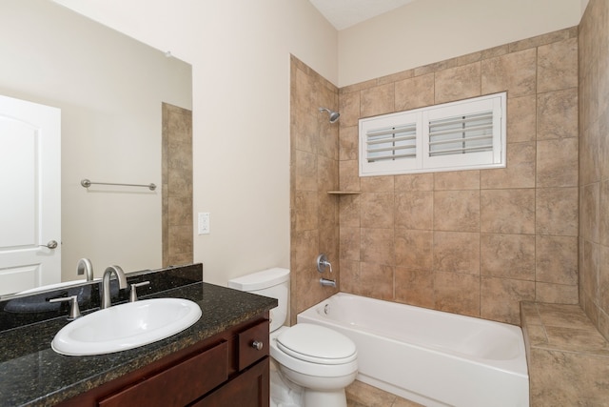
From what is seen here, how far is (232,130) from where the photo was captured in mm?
1753

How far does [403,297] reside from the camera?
8.18 feet

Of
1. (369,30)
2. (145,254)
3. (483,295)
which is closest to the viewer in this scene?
(145,254)

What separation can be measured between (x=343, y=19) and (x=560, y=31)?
1628 millimetres

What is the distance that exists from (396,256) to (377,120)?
1.23 metres

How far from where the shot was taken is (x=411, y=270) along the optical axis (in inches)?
96.7

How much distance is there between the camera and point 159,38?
1.39 metres

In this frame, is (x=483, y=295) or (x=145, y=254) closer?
(x=145, y=254)

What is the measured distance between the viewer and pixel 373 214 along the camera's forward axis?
8.67ft

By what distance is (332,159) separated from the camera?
274 cm

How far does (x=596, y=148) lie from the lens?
155 centimetres

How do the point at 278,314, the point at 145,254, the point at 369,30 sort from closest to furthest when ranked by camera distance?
1. the point at 145,254
2. the point at 278,314
3. the point at 369,30

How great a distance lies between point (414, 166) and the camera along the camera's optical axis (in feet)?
8.01

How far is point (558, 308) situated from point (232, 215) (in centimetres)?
216

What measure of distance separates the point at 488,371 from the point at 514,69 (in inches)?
77.7

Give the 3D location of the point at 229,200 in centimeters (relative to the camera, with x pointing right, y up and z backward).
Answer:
(-45, 2, -174)

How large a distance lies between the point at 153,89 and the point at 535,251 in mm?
2544

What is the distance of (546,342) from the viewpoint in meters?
1.43

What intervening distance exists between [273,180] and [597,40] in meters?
1.97

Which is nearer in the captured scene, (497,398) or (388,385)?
(497,398)

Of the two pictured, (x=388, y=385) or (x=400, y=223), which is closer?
(x=388, y=385)

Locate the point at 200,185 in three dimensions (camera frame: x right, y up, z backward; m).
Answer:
(-0.56, 0.10, -1.56)

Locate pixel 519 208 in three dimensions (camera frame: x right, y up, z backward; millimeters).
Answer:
(1513, -34, -2047)
